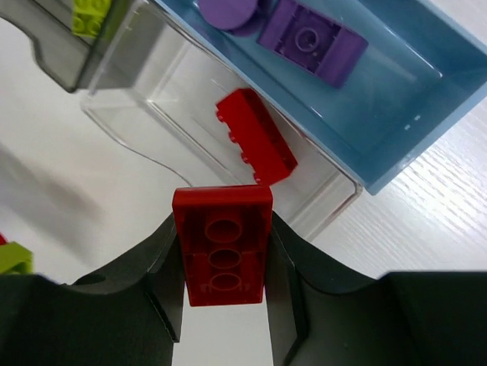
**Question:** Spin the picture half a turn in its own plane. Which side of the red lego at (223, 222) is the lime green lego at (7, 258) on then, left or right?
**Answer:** right

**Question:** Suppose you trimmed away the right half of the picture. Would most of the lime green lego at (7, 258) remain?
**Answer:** yes

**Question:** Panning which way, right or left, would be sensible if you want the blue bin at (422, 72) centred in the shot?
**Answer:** right

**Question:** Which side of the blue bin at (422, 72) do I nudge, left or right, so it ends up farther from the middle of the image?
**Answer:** left

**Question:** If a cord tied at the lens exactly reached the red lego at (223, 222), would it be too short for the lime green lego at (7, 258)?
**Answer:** yes

